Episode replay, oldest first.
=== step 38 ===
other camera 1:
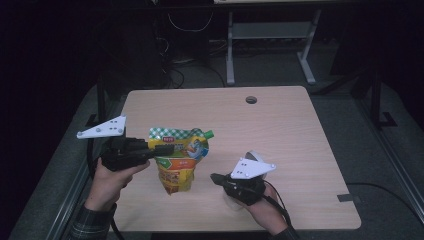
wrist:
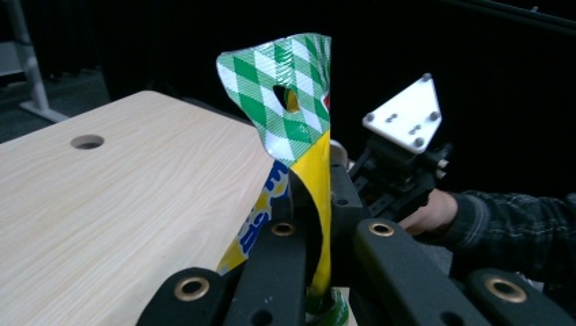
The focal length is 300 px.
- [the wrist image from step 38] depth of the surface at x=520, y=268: 36.9 centimetres
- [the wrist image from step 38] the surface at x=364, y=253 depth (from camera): 6.7 centimetres
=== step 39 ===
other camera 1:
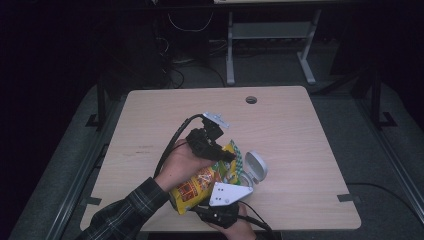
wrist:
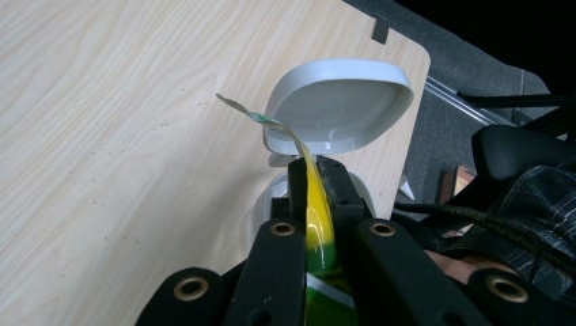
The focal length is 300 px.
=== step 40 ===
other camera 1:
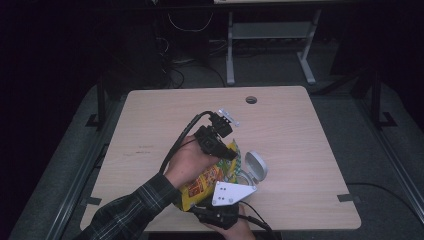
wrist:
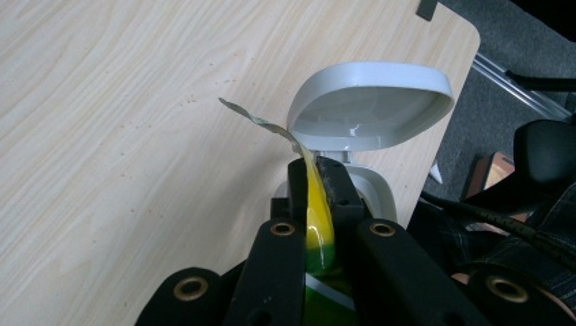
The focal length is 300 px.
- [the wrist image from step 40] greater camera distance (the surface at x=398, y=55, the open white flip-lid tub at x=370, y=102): the surface at x=398, y=55
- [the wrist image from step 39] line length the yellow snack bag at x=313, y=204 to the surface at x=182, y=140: 23.0 centimetres
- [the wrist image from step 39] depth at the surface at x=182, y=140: 28.7 centimetres
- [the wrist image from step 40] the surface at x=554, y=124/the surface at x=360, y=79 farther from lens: the surface at x=554, y=124
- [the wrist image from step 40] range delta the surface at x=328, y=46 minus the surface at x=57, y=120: 7.5 centimetres
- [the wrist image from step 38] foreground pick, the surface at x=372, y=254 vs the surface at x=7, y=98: the surface at x=372, y=254
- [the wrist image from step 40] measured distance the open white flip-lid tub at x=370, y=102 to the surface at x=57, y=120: 26.9 centimetres
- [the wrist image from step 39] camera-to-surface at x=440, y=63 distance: 143.1 centimetres
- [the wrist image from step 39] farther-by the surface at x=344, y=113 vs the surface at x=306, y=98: 2.8 centimetres
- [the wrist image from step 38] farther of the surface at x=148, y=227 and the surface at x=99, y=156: the surface at x=99, y=156
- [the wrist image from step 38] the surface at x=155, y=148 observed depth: 53.9 centimetres
